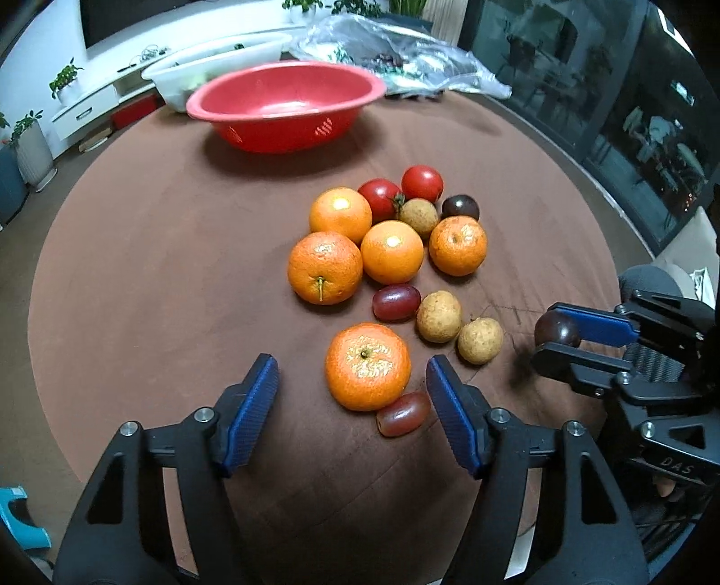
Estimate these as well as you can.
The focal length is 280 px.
How far into the scene is the surface at (291, 422), counting from the camera? Roughly is fine.
About 14cm from the camera.

i need the depth for the surface at (549, 249)
Roughly is fine.
The surface at (549, 249) sits about 24cm away.

Estimate depth: the surface at (301, 84). Roughly is fine.
It's roughly 30cm from the lens.

Measure the surface at (301, 84) to the surface at (166, 256), straight line. Roughly is fine.
My estimate is 29cm.

Report the depth value at the surface at (384, 391). Roughly is fine.
Close to 12cm.

